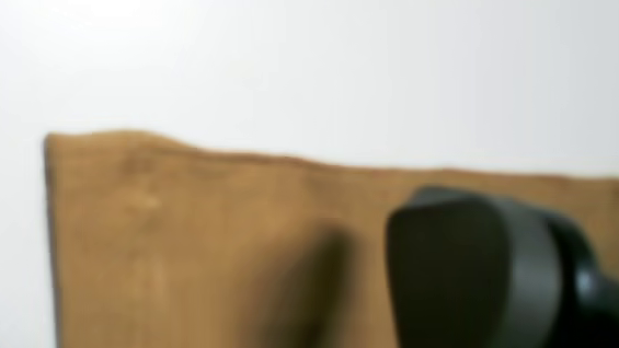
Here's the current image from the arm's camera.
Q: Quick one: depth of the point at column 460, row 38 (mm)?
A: 161 mm
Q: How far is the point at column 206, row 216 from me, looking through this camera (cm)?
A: 13.6 cm
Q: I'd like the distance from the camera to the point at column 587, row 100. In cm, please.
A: 18.1 cm
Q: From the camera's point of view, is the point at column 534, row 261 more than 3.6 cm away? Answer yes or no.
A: Yes
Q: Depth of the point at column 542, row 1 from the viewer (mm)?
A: 170 mm
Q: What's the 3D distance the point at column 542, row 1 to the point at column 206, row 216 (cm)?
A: 9.9 cm
